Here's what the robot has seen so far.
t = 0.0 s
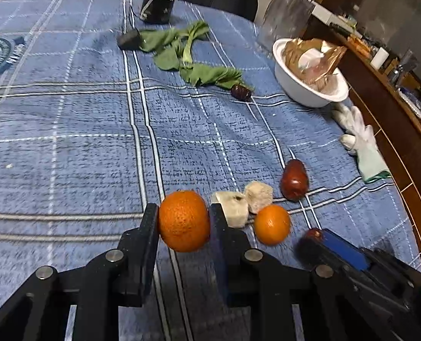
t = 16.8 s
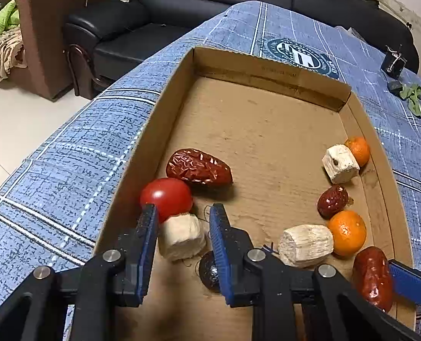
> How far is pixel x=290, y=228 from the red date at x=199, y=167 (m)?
Looks like 0.070 m.
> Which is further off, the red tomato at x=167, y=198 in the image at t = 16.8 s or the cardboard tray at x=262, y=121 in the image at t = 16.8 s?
The cardboard tray sits farther back.
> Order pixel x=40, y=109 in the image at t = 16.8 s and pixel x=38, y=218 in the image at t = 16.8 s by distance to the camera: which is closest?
That's pixel x=38, y=218 in the image at t = 16.8 s.
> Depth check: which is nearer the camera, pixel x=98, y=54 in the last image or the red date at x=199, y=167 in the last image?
It's the red date at x=199, y=167 in the last image.
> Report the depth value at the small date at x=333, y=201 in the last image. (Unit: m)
The small date at x=333, y=201 in the last image sits about 0.160 m away.
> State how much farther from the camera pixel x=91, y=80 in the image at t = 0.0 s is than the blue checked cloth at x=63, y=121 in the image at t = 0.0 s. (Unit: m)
0.042 m.
